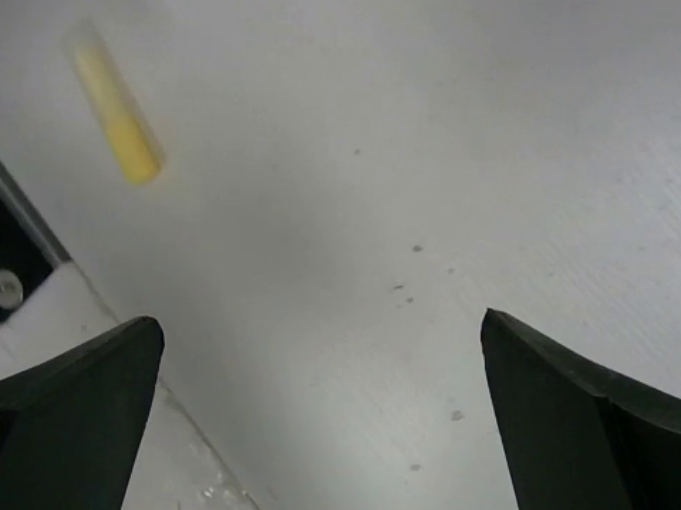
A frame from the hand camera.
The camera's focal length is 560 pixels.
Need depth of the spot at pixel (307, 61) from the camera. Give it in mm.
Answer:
352 mm.
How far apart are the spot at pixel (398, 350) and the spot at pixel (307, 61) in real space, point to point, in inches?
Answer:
7.5 in.
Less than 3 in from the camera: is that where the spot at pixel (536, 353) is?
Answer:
No.
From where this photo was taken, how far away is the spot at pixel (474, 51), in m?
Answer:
0.324 m.
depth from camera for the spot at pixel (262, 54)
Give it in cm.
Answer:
35.9 cm.
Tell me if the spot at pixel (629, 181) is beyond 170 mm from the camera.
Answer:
Yes.
